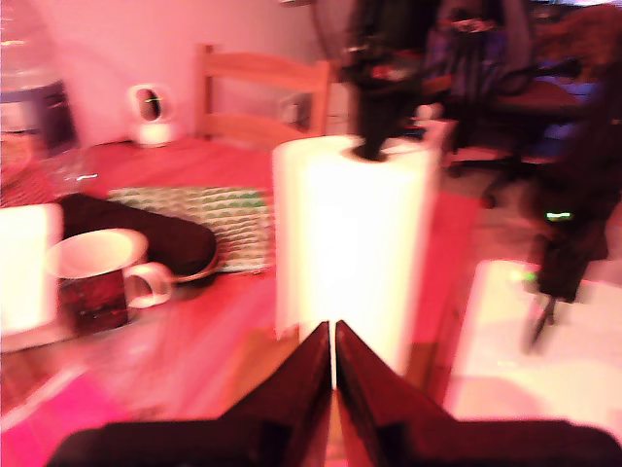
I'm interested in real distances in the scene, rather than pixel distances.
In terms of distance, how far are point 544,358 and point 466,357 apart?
0.081 m

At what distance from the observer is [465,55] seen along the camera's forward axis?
2.524 meters

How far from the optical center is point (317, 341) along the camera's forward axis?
4.56 inches

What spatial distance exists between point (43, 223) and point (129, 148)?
1.524 ft

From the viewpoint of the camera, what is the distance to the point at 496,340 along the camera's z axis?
0.470 meters

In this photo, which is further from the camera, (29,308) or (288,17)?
(288,17)

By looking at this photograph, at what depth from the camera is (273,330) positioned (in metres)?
0.479

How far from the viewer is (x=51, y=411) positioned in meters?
0.385

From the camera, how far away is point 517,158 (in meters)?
2.595

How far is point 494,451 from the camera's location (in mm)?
53

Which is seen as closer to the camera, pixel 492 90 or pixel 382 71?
pixel 382 71

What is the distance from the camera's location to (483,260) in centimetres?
60.5

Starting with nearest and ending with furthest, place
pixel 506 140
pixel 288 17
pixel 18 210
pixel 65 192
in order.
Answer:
pixel 18 210, pixel 65 192, pixel 288 17, pixel 506 140

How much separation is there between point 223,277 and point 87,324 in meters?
0.156

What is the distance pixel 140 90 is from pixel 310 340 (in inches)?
33.80

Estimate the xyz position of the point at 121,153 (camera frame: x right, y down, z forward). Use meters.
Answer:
(-0.386, -0.169, 0.871)

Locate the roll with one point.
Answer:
(351, 253)

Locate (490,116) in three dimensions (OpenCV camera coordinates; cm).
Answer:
(100.4, -71.2, 256.8)
